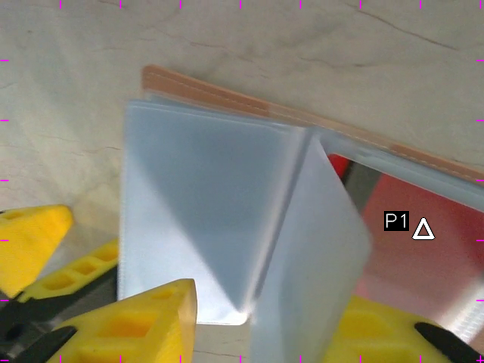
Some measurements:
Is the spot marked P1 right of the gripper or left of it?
right
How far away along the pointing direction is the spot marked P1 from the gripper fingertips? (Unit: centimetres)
1 cm more.
